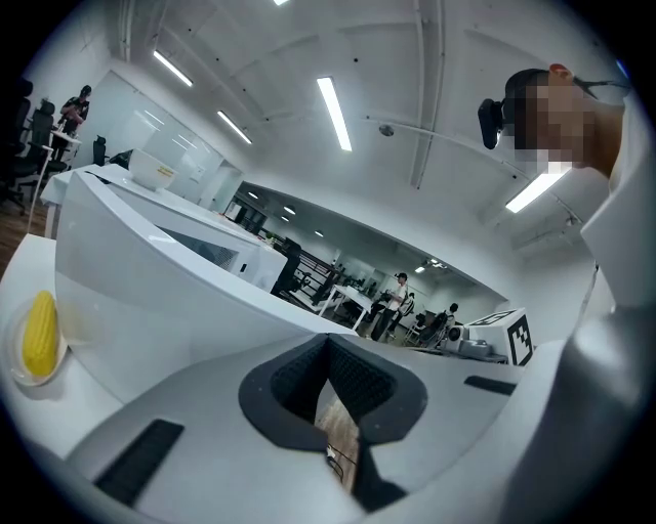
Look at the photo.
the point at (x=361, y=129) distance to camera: 2.37 meters
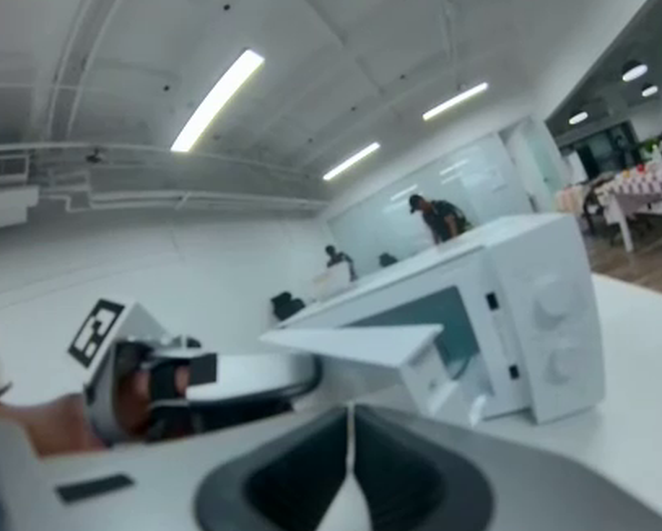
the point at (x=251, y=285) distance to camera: 3.75 meters
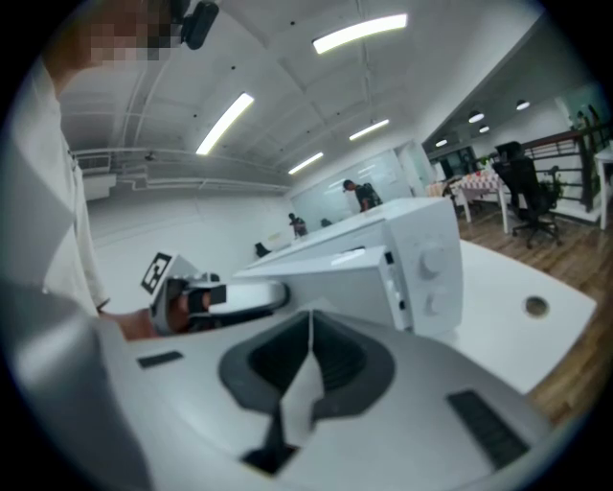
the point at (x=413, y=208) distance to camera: 0.18 meters
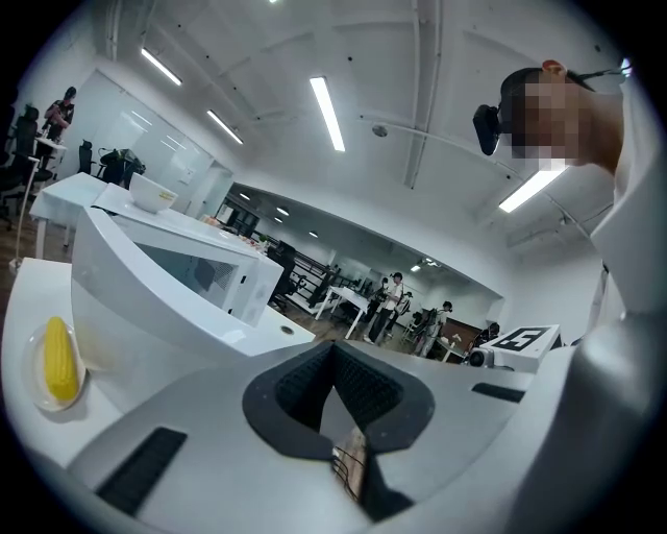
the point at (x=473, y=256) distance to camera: 2.60 meters
